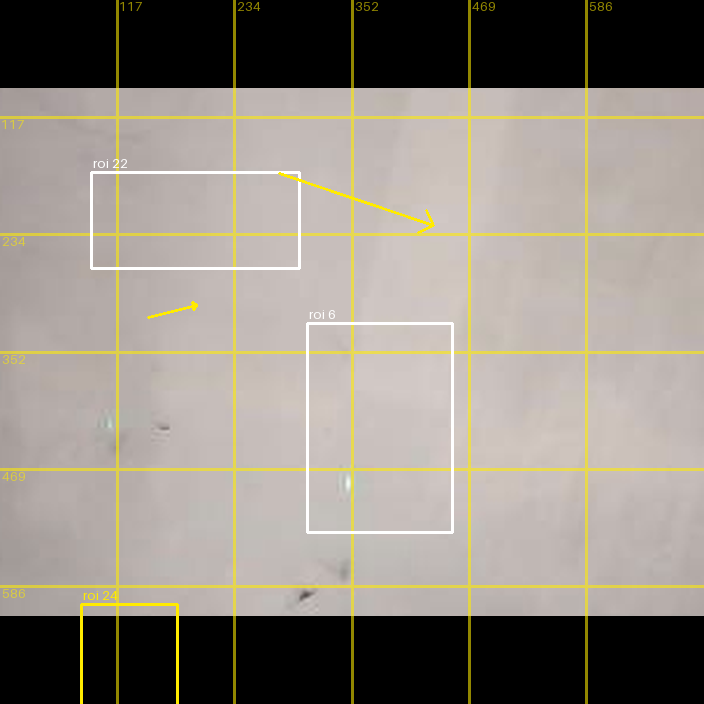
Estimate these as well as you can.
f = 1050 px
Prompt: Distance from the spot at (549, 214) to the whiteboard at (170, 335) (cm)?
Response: It's about 12.5 centimetres.

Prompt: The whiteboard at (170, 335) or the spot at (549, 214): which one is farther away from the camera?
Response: The spot at (549, 214), I'd say.

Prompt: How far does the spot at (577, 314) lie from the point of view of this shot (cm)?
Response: Roughly 34.7 centimetres from the viewpoint.

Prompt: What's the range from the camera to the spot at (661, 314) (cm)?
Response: Approximately 36.6 centimetres.

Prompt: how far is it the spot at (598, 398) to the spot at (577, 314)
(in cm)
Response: About 3.4 centimetres, straight-line.

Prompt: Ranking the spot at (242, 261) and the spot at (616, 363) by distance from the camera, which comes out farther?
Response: The spot at (616, 363) is the farther one.

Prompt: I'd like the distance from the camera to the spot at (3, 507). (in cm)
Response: The camera is 27.3 centimetres from the spot at (3, 507).

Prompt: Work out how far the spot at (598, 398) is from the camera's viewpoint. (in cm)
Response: I'd estimate 36.2 centimetres.

